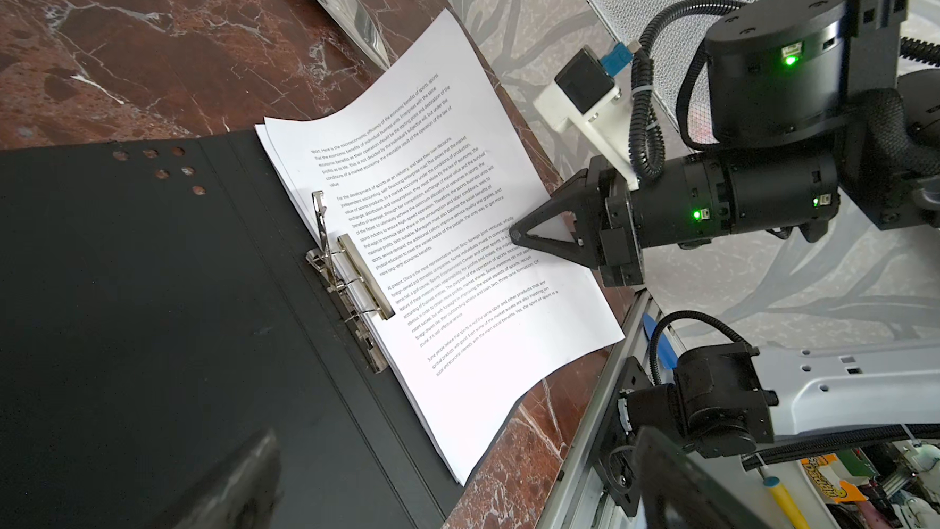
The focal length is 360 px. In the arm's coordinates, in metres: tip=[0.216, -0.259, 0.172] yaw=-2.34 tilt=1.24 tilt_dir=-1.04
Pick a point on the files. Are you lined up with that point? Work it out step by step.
Files: at (461, 270)
Going straight down, the gripper lands at: (268, 505)
Gap right in the picture ≈ 0.113 m
Gap up in the picture ≈ 0.176 m
Picture right, in the arm's axes = (cos(yaw), sin(yaw)) = (cos(-2.34), sin(-2.34)) = (-0.696, -0.718)
Picture up, in the arm's axes = (-sin(yaw), cos(yaw)) = (0.718, -0.696)
Move = gap right · picture right + gap up · picture up = 0.113 · (-0.696, -0.718) + 0.176 · (0.718, -0.696) = (0.048, -0.204) m
Target = tip + move = (0.216, -0.259) + (0.048, -0.204) = (0.264, -0.463) m
Length of the move = √(0.048² + (-0.204)²) = 0.210 m
Lined up (within 0.02 m)? 0.210 ≥ 0.02, so no
